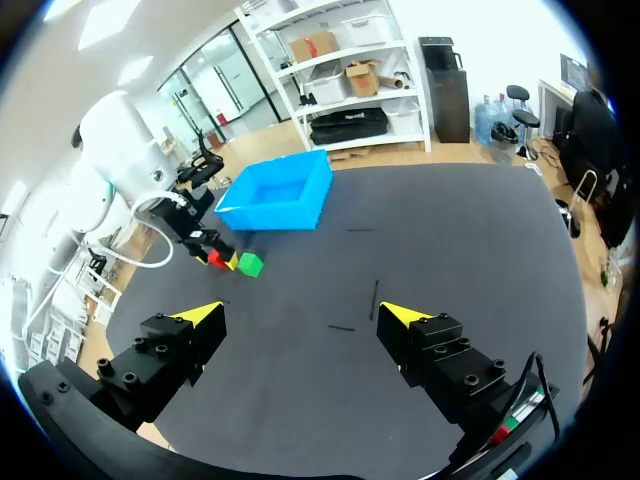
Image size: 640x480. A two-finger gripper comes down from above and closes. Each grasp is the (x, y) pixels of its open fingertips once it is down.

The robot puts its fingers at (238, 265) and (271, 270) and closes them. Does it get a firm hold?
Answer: No

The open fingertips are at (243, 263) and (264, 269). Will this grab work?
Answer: No

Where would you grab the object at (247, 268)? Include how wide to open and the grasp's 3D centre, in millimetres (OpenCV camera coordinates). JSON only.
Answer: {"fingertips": [[240, 286], [266, 250]], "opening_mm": 82, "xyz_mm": [-99, 63, 370]}

